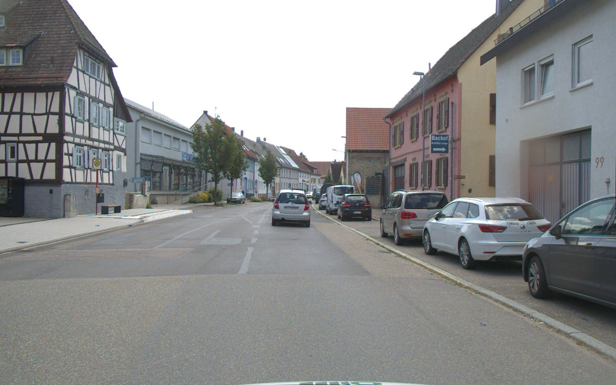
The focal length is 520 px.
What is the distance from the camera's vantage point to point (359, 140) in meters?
71.1

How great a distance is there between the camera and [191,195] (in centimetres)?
5660

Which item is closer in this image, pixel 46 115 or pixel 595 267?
pixel 595 267

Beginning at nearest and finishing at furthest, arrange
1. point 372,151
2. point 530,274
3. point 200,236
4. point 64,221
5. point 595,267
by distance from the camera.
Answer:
1. point 595,267
2. point 530,274
3. point 200,236
4. point 64,221
5. point 372,151

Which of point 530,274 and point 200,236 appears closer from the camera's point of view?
point 530,274

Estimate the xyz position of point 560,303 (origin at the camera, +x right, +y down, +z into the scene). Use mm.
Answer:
(3468, 1528, 7255)

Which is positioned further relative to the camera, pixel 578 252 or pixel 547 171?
pixel 547 171

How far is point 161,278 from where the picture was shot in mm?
8821

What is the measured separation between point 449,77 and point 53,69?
20.5 metres

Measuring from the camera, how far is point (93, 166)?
2947 centimetres

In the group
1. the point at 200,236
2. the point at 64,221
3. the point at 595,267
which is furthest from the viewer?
the point at 64,221

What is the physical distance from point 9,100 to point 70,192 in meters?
5.45

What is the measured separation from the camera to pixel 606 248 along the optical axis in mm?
6307

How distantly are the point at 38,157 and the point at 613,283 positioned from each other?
2719 centimetres

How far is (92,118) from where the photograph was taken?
29.9m

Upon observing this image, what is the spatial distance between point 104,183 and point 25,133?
605 centimetres

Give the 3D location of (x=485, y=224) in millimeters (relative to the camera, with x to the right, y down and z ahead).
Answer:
(3460, 660, 10373)

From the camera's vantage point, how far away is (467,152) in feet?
88.7

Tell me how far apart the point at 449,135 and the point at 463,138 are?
0.83 meters

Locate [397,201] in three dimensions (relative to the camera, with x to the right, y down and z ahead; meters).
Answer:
(2.69, 0.36, 16.51)

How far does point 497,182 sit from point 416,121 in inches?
521

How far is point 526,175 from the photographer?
19788 mm

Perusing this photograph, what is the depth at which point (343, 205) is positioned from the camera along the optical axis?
2911cm
